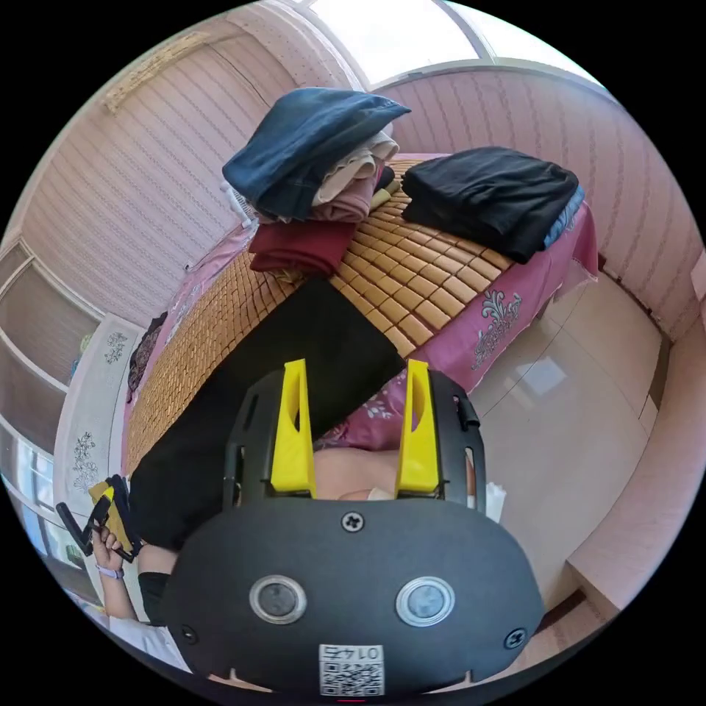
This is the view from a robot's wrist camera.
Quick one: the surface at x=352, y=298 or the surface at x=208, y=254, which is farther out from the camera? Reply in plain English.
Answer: I think the surface at x=208, y=254.
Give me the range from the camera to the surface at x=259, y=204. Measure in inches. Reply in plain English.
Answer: It's 9.7 inches away.
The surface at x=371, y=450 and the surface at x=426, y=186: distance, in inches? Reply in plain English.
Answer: 17.4 inches
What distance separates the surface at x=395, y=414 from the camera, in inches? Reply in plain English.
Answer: About 10.1 inches from the camera.
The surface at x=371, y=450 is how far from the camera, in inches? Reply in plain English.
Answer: I'd say 10.2 inches.
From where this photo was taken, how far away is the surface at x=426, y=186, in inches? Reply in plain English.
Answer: The camera is 10.9 inches from the surface at x=426, y=186.
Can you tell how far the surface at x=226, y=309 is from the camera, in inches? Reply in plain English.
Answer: I'd estimate 21.3 inches.
